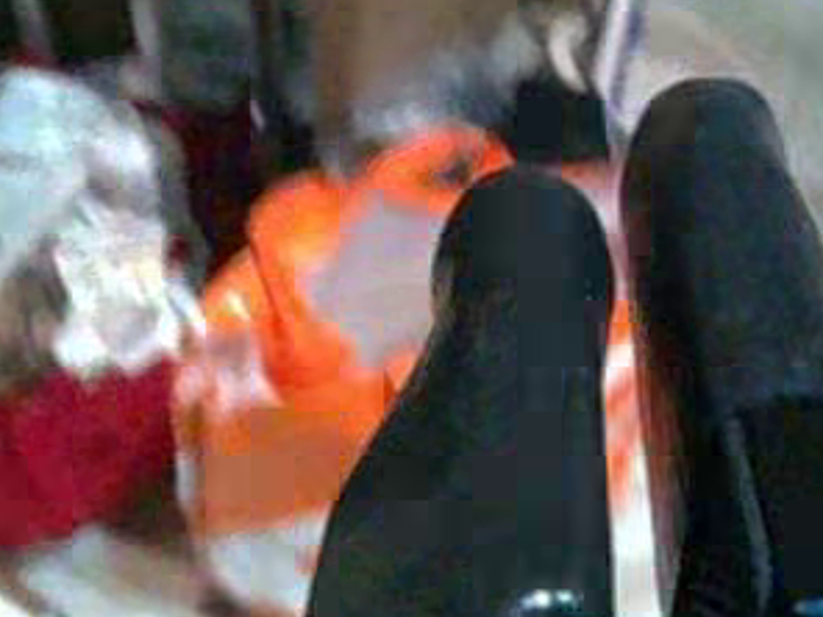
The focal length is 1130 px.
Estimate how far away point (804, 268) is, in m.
0.076
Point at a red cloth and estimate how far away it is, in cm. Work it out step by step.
Position in the image: (20, 471)
Opposite edges: (34, 387), (51, 536)
Span in pixels = sqrt((51 - 34)^2 + (536 - 387)^2) = 150 px
True span ≈ 11.3 cm
Depth = focal length * true span / span in pixels = 1130 * 11.3 / 150 = 85.1 cm
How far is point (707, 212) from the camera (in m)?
0.082
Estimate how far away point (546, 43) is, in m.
1.330
